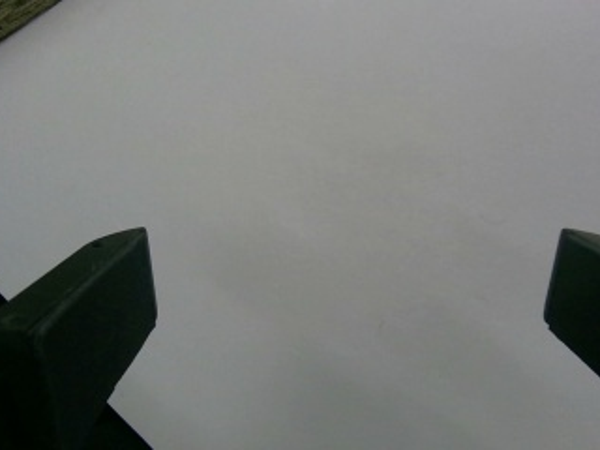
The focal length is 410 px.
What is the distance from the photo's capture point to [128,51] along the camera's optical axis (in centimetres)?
31.9

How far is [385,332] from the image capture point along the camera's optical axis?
184 mm

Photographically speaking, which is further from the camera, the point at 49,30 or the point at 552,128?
the point at 49,30

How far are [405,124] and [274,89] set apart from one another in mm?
92

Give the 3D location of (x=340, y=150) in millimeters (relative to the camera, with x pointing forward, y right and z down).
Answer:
(240, 24, -44)

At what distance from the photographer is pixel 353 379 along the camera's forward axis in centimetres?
17.6

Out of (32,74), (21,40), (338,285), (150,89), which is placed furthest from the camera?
(21,40)

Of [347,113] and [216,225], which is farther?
[347,113]

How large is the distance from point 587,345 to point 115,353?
0.089 metres

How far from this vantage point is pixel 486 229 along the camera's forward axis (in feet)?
0.660

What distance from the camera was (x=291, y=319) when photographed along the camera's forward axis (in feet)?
0.635

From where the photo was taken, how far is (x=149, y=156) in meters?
0.260

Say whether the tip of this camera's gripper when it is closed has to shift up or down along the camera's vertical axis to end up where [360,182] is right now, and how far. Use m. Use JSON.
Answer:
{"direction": "up", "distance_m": 0.032}

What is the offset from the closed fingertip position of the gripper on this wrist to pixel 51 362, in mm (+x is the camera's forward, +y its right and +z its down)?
(-52, -48, 12)

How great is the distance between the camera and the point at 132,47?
0.321 m

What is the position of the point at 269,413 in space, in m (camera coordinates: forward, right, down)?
(0.175, -0.013, 0.081)

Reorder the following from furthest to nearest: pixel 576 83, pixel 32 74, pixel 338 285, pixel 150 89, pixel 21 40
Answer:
1. pixel 21 40
2. pixel 32 74
3. pixel 150 89
4. pixel 576 83
5. pixel 338 285

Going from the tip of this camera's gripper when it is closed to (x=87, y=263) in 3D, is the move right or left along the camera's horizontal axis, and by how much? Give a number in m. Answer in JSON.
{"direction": "left", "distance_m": 0.052}

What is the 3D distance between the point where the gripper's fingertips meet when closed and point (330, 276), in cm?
9.1

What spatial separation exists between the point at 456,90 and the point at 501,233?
0.101m

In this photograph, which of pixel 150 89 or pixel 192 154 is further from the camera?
pixel 150 89

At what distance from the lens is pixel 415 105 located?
24.9 centimetres

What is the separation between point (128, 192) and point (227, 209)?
6.6 cm

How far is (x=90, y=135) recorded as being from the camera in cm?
27.8

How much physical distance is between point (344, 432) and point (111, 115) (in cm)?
25.0

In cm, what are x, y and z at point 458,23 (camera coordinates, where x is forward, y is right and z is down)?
(28.1, 11.1, -14.1)

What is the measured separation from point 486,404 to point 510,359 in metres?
0.022
